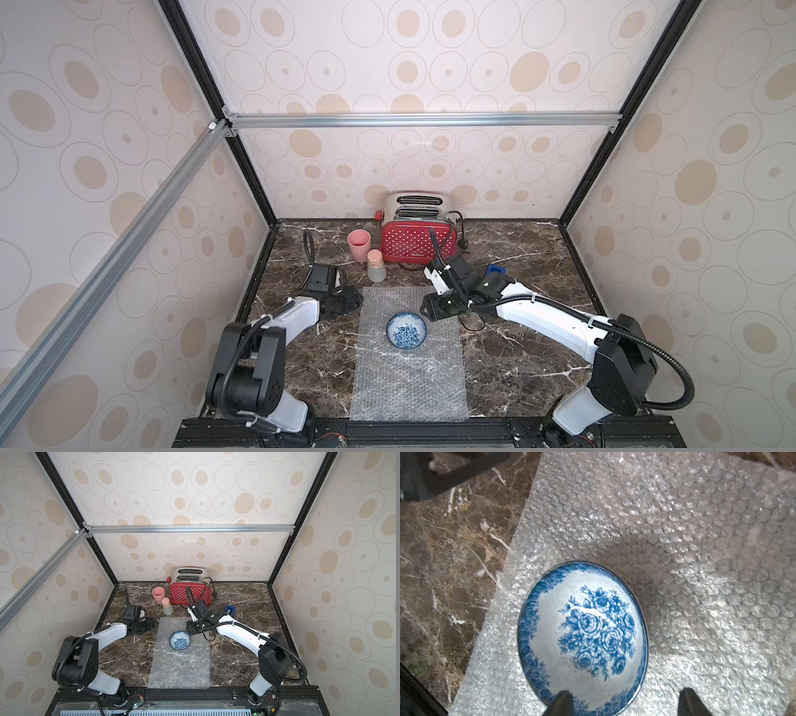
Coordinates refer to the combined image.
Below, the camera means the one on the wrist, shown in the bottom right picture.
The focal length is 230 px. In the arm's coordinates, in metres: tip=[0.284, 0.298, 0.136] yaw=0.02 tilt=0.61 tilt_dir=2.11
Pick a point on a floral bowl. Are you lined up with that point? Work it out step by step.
Floral bowl: pixel (582, 640)
Where the gripper would land if lowered straight down: (670, 637)
Gap right in the picture: about -0.081 m
Gap up in the picture: about -0.005 m
Picture right, in the arm's axes = (cos(yaw), sin(yaw)) = (cos(0.02), sin(0.02)) = (1.000, 0.020)
Picture up, in the arm's axes = (-sin(yaw), cos(yaw)) = (-0.020, 1.000)
Move = gap right * picture right + gap up * picture up = -0.081 * (1.000, 0.020) + (-0.005) * (-0.020, 1.000) = (-0.081, -0.007) m
Goal = tip + move = (0.284, 0.298) + (-0.081, -0.007) = (0.203, 0.291) m
Distance to move = sqrt((-0.081)^2 + (-0.007)^2) = 0.081 m
Lined up (within 0.02 m)? 0.081 >= 0.02, so no
